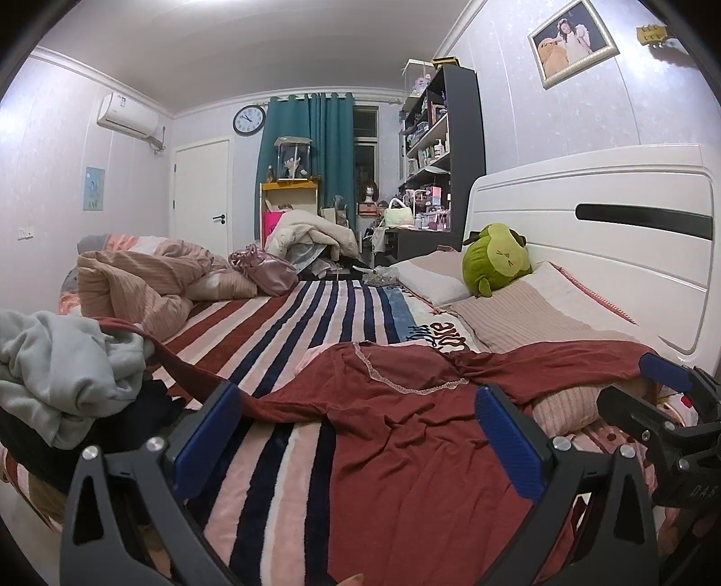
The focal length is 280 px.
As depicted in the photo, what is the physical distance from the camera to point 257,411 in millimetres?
364

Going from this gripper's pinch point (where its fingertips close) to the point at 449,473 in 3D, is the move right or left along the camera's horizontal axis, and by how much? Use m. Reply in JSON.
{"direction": "right", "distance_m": 0.112}

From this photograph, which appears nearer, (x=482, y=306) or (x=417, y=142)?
(x=482, y=306)

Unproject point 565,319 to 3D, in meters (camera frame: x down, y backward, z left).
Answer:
(0.040, -0.562, -0.528)

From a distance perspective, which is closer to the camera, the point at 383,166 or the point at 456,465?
the point at 456,465

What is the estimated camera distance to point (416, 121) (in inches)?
83.49

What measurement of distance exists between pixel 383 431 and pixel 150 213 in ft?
11.648

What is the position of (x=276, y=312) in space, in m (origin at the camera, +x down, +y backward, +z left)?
(0.032, -0.962, 0.295)

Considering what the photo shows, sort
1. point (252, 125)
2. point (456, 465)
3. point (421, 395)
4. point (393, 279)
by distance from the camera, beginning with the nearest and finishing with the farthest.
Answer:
point (456, 465), point (421, 395), point (393, 279), point (252, 125)

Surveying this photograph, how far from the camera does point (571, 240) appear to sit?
0.721m

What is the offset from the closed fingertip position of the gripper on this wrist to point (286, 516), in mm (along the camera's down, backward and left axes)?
(197, -96, 78)

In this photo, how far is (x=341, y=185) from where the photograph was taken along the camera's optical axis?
2.901 meters

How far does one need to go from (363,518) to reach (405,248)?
1529 mm

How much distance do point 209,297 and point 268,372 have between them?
0.649m

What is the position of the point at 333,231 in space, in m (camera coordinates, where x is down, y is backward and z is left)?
(-0.540, -2.012, 0.190)

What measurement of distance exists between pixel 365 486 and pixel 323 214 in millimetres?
2892

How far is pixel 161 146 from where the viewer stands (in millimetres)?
2420

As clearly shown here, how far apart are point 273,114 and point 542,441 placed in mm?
3611

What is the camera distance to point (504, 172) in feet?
3.686

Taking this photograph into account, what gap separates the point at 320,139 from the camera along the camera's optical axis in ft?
8.980

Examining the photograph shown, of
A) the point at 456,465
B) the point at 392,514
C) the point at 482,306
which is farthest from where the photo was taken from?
the point at 482,306

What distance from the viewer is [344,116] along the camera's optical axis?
2695 mm

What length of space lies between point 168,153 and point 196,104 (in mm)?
764

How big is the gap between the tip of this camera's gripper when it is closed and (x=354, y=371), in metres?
0.367

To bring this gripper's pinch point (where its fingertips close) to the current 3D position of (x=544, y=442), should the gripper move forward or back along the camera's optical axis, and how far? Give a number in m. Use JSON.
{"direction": "back", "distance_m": 0.063}

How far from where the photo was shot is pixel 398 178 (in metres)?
3.026
